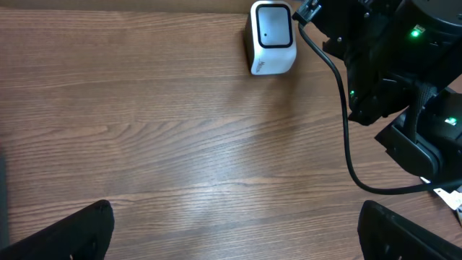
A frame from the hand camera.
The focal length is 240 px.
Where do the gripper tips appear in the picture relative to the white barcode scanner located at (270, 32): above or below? below
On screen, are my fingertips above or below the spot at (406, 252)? above
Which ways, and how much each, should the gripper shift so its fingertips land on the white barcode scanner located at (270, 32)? 3 inches to the right, 2 inches up, 16 inches forward
